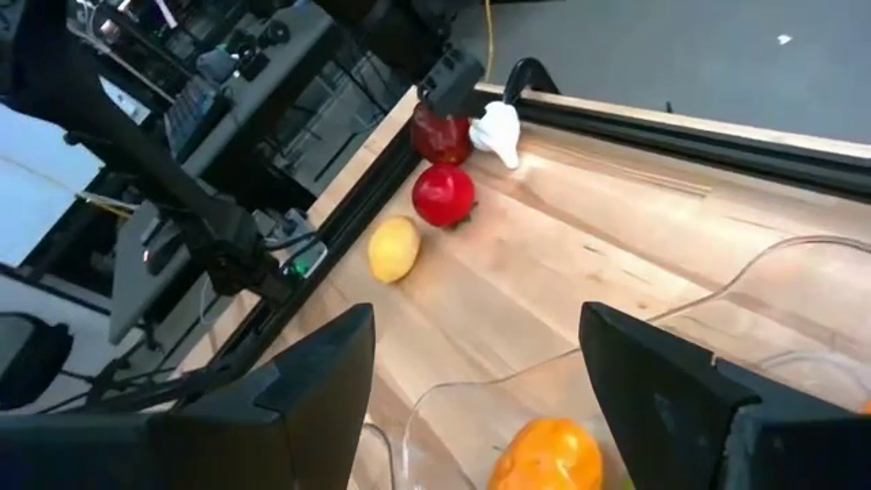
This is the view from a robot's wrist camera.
width of the tomato at pixel (442, 192)? Tell me briefly.
Close to 2.7 inches.

How far from the camera would you say the fruit at pixel (395, 240) is? Tell me briefly.
About 19.4 inches.

Find the true width of the fruit at pixel (395, 240). Tell me briefly.
Something like 2.2 inches.

